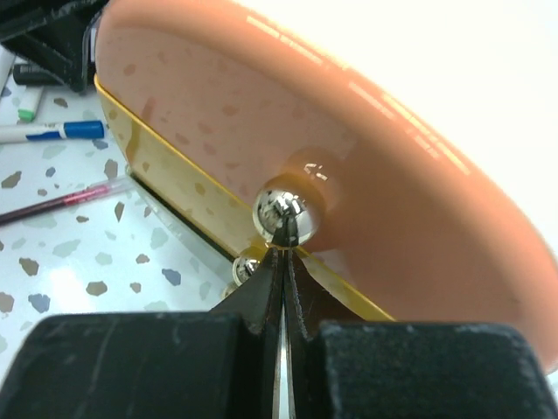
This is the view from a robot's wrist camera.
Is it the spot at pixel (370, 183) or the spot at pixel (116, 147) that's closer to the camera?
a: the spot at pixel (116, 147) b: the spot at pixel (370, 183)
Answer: b
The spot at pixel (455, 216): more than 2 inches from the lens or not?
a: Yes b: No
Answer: a
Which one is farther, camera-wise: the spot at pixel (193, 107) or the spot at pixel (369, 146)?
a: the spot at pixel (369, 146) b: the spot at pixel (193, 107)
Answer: b
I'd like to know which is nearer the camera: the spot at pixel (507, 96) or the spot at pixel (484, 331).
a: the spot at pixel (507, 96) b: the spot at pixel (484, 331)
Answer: b
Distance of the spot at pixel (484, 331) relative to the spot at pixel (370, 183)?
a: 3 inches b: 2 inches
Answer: a
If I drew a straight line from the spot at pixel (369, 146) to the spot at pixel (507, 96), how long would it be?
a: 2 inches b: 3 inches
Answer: a
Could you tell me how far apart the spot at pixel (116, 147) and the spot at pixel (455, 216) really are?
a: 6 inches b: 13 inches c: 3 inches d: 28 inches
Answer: b
